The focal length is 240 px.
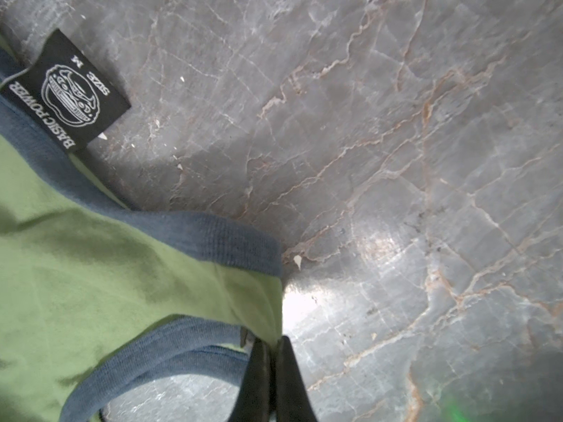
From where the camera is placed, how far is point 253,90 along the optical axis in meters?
0.12

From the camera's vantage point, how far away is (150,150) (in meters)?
0.13

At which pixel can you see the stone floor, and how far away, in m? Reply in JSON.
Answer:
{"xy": [304, 298], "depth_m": 0.136}

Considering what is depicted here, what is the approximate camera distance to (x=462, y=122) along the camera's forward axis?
0.12 meters

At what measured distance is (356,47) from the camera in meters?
0.11

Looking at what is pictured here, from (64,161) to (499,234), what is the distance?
231 millimetres

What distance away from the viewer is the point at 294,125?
120mm

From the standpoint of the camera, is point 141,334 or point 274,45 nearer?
point 274,45

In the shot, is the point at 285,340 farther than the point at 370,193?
No

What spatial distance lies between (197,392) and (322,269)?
0.11m

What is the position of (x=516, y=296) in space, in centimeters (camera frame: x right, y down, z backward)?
(12.4, 4.2, -12.8)

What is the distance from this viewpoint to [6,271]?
0.14m

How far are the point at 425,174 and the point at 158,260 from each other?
0.15 meters

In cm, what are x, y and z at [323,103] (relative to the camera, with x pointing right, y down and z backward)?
(2.0, -5.0, -11.7)

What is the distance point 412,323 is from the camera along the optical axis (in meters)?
0.13

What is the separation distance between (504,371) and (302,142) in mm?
164

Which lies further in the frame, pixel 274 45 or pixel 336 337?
pixel 336 337

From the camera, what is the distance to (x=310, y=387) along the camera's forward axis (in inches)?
5.75
